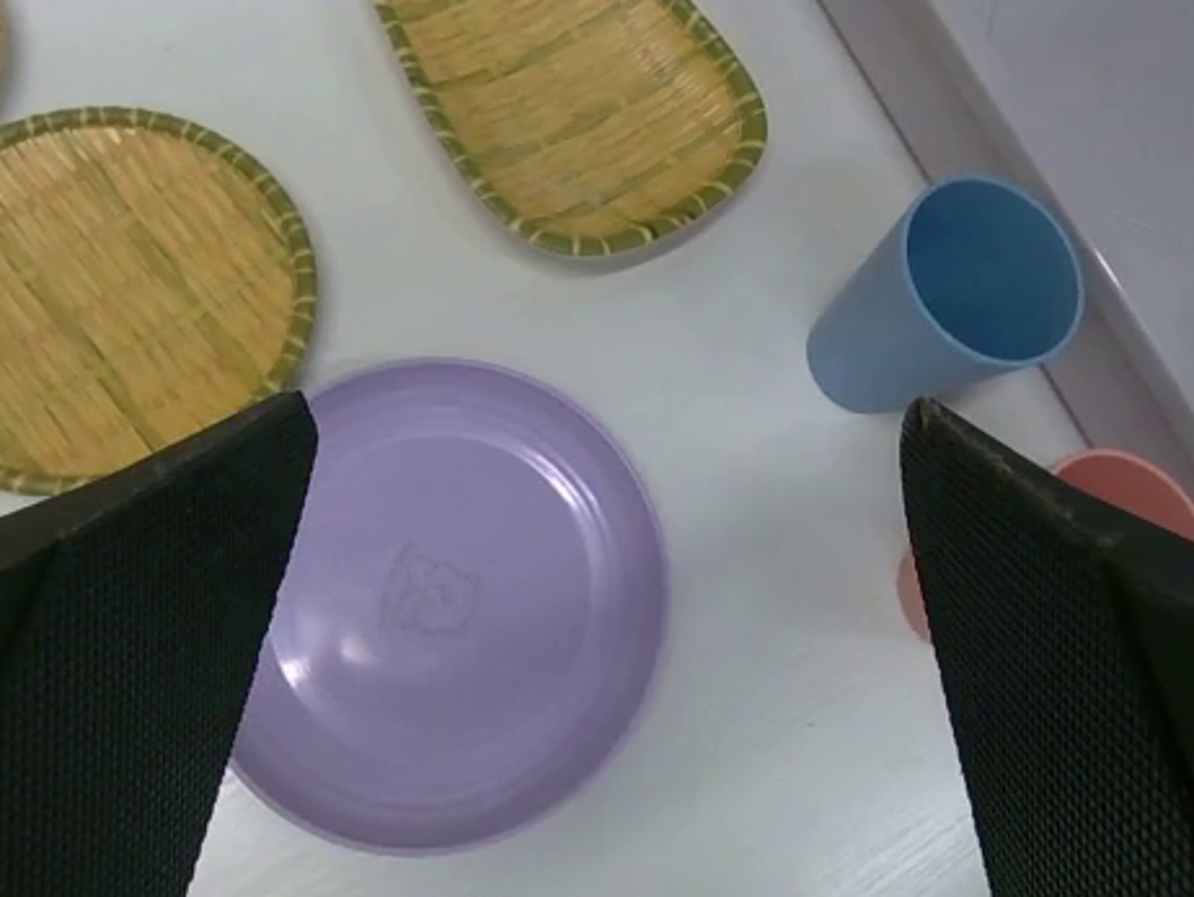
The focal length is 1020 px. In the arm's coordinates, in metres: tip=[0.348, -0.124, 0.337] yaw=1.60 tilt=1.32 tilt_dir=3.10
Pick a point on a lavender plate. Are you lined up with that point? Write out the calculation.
Lavender plate: at (466, 637)
Spot straight below the gripper: (434, 642)
Error right in the image ≈ 0.013 m
Error up in the image ≈ 0.003 m
Image right, in the arm's axes = (cos(yaw), sin(yaw)) = (cos(1.60), sin(1.60)) = (-0.029, 1.000)
Image up, in the arm's axes = (-sin(yaw), cos(yaw)) = (-1.000, -0.029)
Move = error right × image right + error up × image up = 0.013 × (-0.029, 1.000) + 0.003 × (-1.000, -0.029) = (-0.003, 0.013) m
Goal = tip + move = (0.348, -0.124) + (-0.003, 0.013) = (0.345, -0.111) m
Length of the move = √((-0.003)² + 0.013²) = 0.013 m
Lined up (within 0.02 m)? 0.013 < 0.02, so yes
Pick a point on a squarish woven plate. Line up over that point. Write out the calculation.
Squarish woven plate: at (585, 102)
Spot straight below the gripper: (434, 642)
Error right in the image ≈ 0.053 m
Error up in the image ≈ 0.277 m
Image right, in the arm's axes = (cos(yaw), sin(yaw)) = (cos(1.60), sin(1.60)) = (-0.029, 1.000)
Image up, in the arm's axes = (-sin(yaw), cos(yaw)) = (-1.000, -0.029)
Move = error right × image right + error up × image up = 0.053 × (-0.029, 1.000) + 0.277 × (-1.000, -0.029) = (-0.279, 0.045) m
Goal = tip + move = (0.348, -0.124) + (-0.279, 0.045) = (0.069, -0.079) m
Length of the move = √((-0.279)² + 0.045²) = 0.283 m
Lined up before moving (within 0.02 m)? 0.283 ≥ 0.02, so no
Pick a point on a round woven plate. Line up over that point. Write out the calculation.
Round woven plate: at (86, 288)
Spot straight below the gripper: (434, 642)
Error right in the image ≈ -0.165 m
Error up in the image ≈ 0.141 m
Image right, in the arm's axes = (cos(yaw), sin(yaw)) = (cos(1.60), sin(1.60)) = (-0.029, 1.000)
Image up, in the arm's axes = (-sin(yaw), cos(yaw)) = (-1.000, -0.029)
Move = error right × image right + error up × image up = -0.165 × (-0.029, 1.000) + 0.141 × (-1.000, -0.029) = (-0.136, -0.169) m
Goal = tip + move = (0.348, -0.124) + (-0.136, -0.169) = (0.212, -0.293) m
Length of the move = √((-0.136)² + (-0.169)²) = 0.217 m
Lined up before moving (within 0.02 m)? 0.217 ≥ 0.02, so no
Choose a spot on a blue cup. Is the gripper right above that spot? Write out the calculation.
Blue cup: at (965, 295)
Spot straight below the gripper: (434, 642)
Error right in the image ≈ 0.236 m
Error up in the image ≈ 0.163 m
Image right, in the arm's axes = (cos(yaw), sin(yaw)) = (cos(1.60), sin(1.60)) = (-0.029, 1.000)
Image up, in the arm's axes = (-sin(yaw), cos(yaw)) = (-1.000, -0.029)
Move = error right × image right + error up × image up = 0.236 × (-0.029, 1.000) + 0.163 × (-1.000, -0.029) = (-0.170, 0.231) m
Goal = tip + move = (0.348, -0.124) + (-0.170, 0.231) = (0.178, 0.107) m
Length of the move = √((-0.170)² + 0.231²) = 0.287 m
Lined up (within 0.02 m)? 0.287 ≥ 0.02, so no
